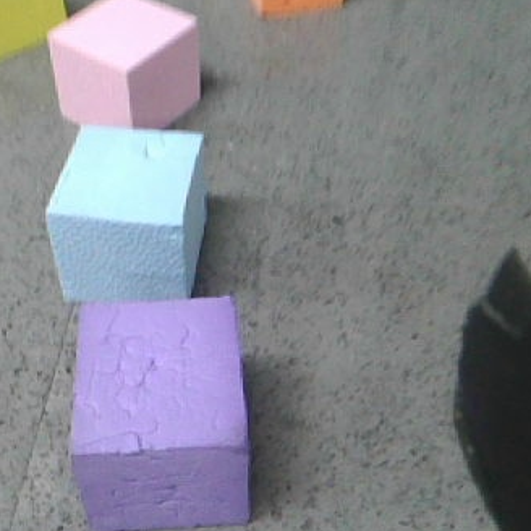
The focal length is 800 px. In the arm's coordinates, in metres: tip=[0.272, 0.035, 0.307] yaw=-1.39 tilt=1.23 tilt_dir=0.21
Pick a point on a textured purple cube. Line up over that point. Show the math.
Textured purple cube: at (157, 434)
Where the gripper would land: below the picture
Gap right in the picture ≈ -0.022 m
Gap up in the picture ≈ 0.074 m
Picture right, in the arm's axes = (cos(yaw), sin(yaw)) = (cos(-1.39), sin(-1.39)) = (0.180, -0.984)
Picture up, in the arm's axes = (-sin(yaw), cos(yaw)) = (0.984, 0.180)
Move = gap right · picture right + gap up · picture up = -0.022 · (0.180, -0.984) + 0.074 · (0.984, 0.180) = (0.069, 0.035) m
New position = tip + move = (0.272, 0.035) + (0.069, 0.035) = (0.341, 0.070) m
Distance to move = √(0.069² + 0.035²) = 0.077 m
Lined up before moving (within 0.02 m)? 0.077 ≥ 0.02, so no
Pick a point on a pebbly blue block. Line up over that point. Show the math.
Pebbly blue block: at (125, 216)
Where the gripper would land: below the picture
Gap right in the picture ≈ -0.036 m
Gap up in the picture ≈ 0.173 m
Picture right, in the arm's axes = (cos(yaw), sin(yaw)) = (cos(-1.39), sin(-1.39)) = (0.180, -0.984)
Picture up, in the arm's axes = (-sin(yaw), cos(yaw)) = (0.984, 0.180)
Move = gap right · picture right + gap up · picture up = -0.036 · (0.180, -0.984) + 0.173 · (0.984, 0.180) = (0.164, 0.067) m
New position = tip + move = (0.272, 0.035) + (0.164, 0.067) = (0.436, 0.102) m
Distance to move = √(0.164² + 0.067²) = 0.177 m
Lined up before moving (within 0.02 m)? 0.177 ≥ 0.02, so no
